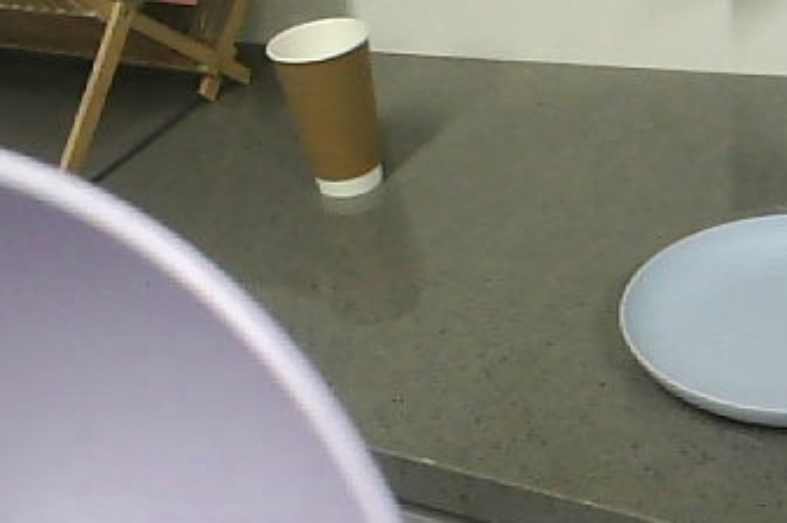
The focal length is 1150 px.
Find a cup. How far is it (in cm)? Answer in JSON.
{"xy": [321, 59], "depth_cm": 95.4}
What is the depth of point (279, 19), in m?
1.369
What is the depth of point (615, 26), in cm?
116.7
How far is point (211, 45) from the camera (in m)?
1.267
